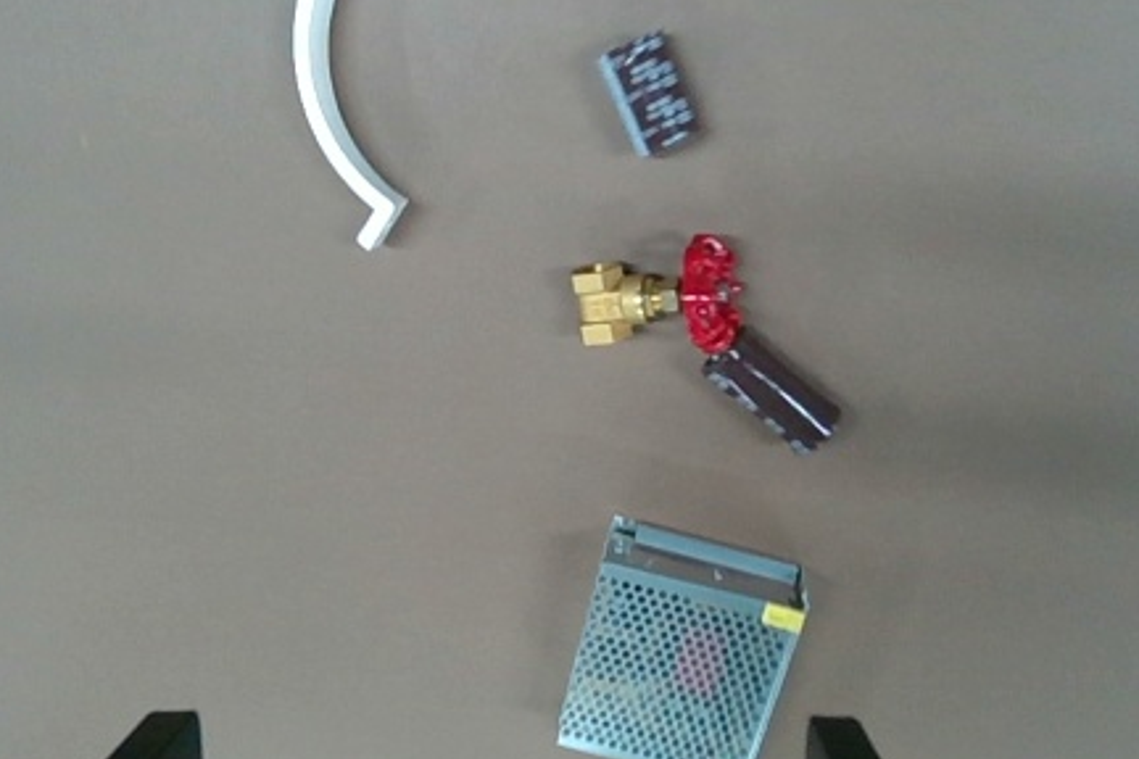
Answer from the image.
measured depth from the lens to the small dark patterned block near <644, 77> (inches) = 17
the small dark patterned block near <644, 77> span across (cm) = 3
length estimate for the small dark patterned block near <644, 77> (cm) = 5
